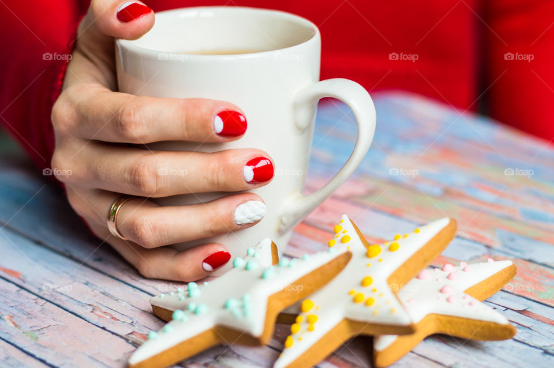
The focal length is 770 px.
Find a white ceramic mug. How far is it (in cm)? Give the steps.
Location: (252, 90)
Opposite edges: (171, 11), (330, 191)
Size in pixels = √((330 − 171)² + (191 − 11)²) = 240 px
True size ≈ 9.8 cm
Depth = focal length × true size / size in pixels = 770 × 9.8 / 240 = 31.4 cm
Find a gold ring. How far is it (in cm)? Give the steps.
Location: (114, 214)
Opposite edges: (112, 234), (121, 195)
Size in pixels = √((121 − 112)² + (234 − 195)²) = 40 px
True size ≈ 1.7 cm
Depth = focal length × true size / size in pixels = 770 × 1.7 / 40 = 32.7 cm
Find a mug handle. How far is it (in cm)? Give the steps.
Location: (359, 148)
Opposite edges: (285, 231), (350, 80)
Size in pixels = √((350 − 285)² + (231 − 80)²) = 164 px
True size ≈ 6.7 cm
Depth = focal length × true size / size in pixels = 770 × 6.7 / 164 = 31.5 cm
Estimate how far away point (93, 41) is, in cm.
36.6
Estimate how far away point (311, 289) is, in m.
0.273
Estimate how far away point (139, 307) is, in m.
0.308
